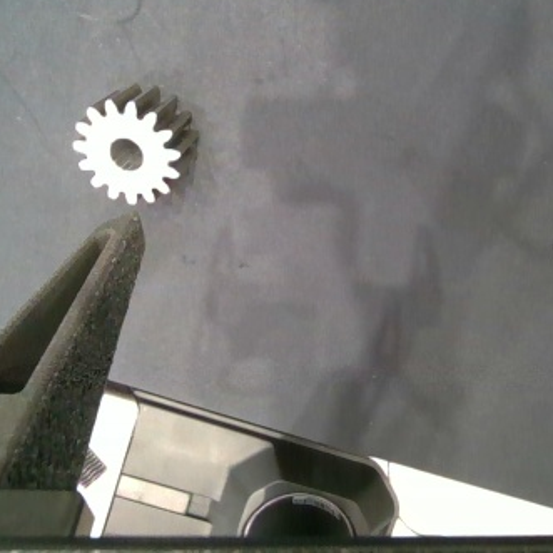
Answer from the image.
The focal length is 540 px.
Edge to edge, the gear spans 4.8 cm.
Measured from the camera, the gear is 23.9 cm away.
